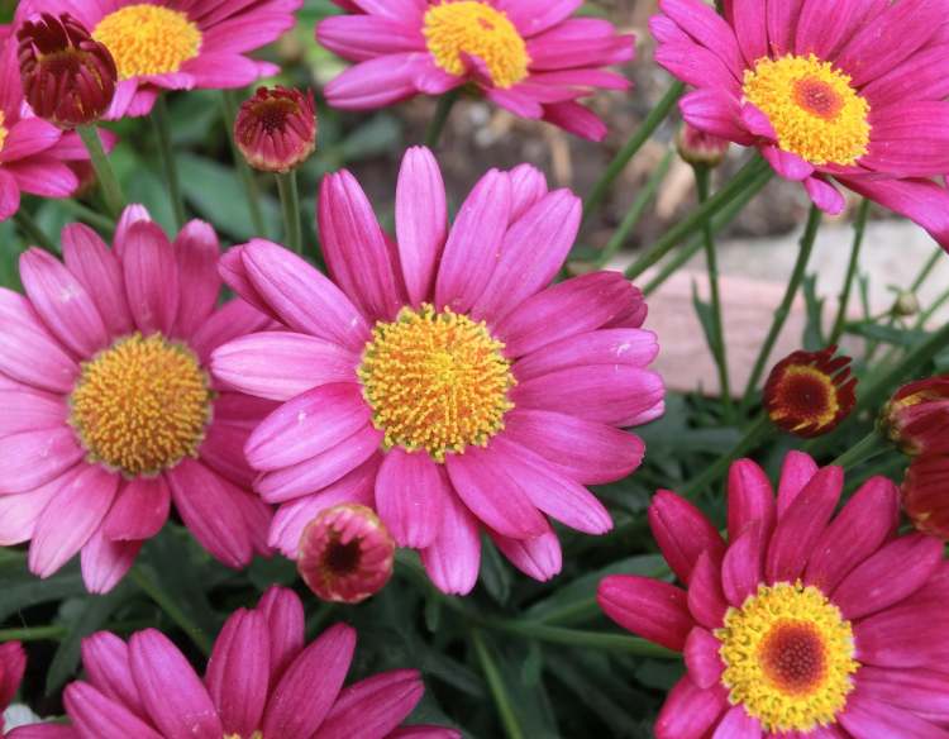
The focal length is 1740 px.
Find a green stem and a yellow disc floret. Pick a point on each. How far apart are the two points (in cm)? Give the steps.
Green stem: at (714, 291), depth ≈ 27.4 cm
Yellow disc floret: at (435, 381), depth ≈ 22.0 cm
Offset in the image plane ≈ 4.5 cm
Depth offset = 27.4 - 22.0 = 5.4 cm
Distance = √(offset in the image plane² + depth offset²) = √(4.5² + 5.4²) = 7.0 cm
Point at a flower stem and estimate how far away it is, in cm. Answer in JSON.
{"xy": [785, 304], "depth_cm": 26.6}
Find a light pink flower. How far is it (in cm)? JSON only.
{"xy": [444, 372], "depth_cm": 22.1}
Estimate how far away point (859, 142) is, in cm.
23.5
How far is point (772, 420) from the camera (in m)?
0.226
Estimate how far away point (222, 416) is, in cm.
23.6
